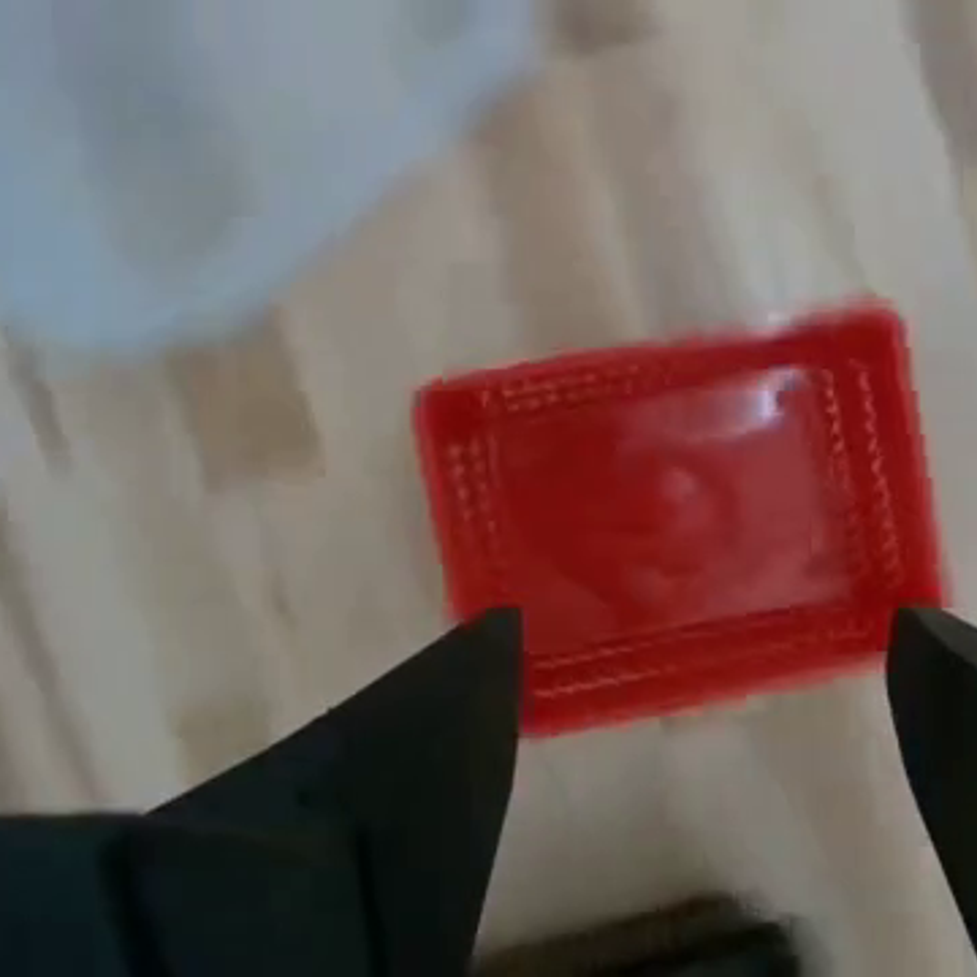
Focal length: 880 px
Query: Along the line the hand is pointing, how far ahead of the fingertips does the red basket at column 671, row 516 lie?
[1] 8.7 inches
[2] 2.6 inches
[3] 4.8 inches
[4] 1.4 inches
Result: 1
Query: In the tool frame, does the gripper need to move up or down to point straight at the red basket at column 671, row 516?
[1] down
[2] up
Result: 1
